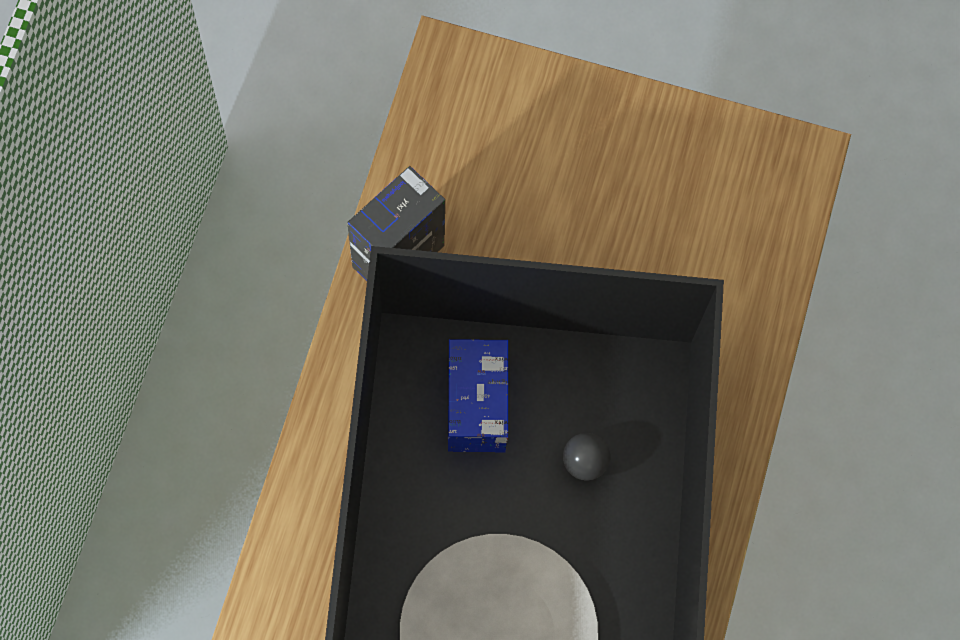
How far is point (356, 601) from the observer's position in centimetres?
222.4

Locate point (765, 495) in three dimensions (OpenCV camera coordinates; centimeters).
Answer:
(45.2, 27.8, 299.0)

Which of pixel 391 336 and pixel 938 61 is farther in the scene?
pixel 938 61

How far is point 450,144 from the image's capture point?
2.410 meters

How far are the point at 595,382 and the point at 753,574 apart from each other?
768 millimetres

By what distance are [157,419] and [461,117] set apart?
86.6cm

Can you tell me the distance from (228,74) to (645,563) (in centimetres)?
133.0

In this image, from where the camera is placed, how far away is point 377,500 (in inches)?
89.07

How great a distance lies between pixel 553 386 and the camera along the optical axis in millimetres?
2312

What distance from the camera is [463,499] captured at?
2265mm

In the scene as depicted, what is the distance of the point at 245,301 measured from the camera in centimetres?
306.6

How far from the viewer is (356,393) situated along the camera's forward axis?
6.816 ft

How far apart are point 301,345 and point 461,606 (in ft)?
3.002

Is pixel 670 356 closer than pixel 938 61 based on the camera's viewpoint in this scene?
Yes

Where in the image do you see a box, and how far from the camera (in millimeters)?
(398, 220), 2205 millimeters

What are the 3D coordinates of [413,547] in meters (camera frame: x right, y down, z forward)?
(-0.079, 0.271, 2.246)

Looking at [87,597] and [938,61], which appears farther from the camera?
[938,61]

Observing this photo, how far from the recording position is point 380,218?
2205 millimetres
